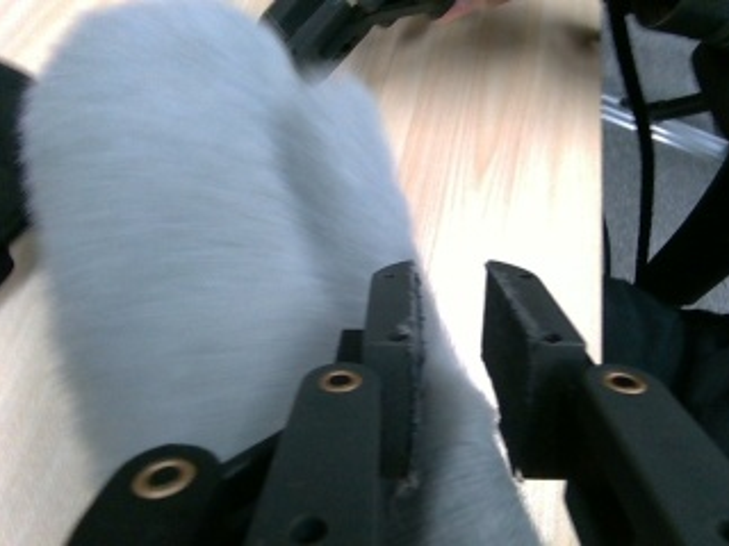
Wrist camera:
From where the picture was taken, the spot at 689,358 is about 314 millimetres away.
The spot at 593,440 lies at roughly 63 millimetres from the camera.
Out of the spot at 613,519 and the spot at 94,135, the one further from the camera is the spot at 94,135.
